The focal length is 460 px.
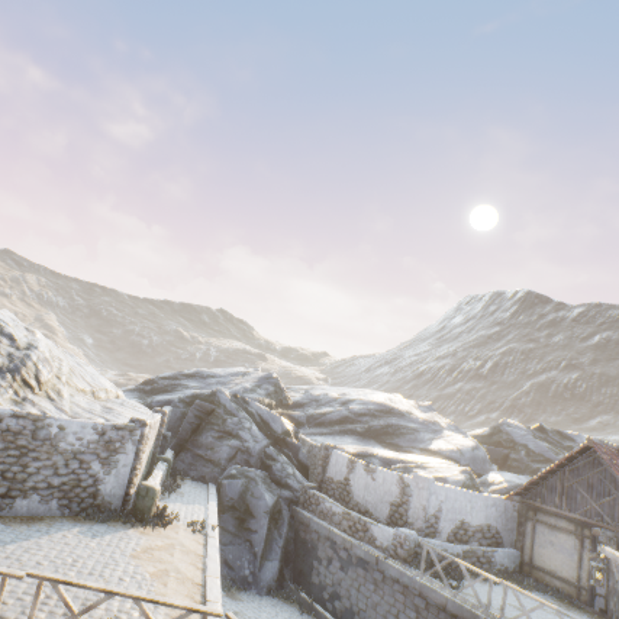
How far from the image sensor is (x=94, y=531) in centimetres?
1357

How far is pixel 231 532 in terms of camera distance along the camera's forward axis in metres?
21.4

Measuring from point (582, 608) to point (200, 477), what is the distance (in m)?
16.4

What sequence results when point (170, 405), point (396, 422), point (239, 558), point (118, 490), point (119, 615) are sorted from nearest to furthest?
point (119, 615)
point (118, 490)
point (239, 558)
point (170, 405)
point (396, 422)

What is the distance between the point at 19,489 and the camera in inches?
518

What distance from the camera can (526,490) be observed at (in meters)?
20.7

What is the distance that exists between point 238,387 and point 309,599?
14.0m

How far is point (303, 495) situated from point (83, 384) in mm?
13997

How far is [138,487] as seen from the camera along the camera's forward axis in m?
15.5

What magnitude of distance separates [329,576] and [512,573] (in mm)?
7416

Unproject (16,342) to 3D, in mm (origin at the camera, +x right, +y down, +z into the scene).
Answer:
(-14567, 1715, 21633)

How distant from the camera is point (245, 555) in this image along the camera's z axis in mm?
21137

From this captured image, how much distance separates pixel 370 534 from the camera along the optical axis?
64.3 ft

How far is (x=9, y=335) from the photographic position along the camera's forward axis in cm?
2159

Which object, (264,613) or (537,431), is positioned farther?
(537,431)

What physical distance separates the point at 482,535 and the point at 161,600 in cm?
1632

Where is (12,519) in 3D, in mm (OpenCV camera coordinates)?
(-8630, 6114, 12793)

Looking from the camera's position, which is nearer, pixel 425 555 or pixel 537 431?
pixel 425 555

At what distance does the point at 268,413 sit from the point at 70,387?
1124cm

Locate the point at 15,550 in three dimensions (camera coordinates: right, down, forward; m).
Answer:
(-7.35, 6.02, 11.04)

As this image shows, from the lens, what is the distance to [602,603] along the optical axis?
59.7 ft

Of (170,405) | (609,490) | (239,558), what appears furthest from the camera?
(170,405)

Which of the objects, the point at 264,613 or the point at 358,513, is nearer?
the point at 264,613
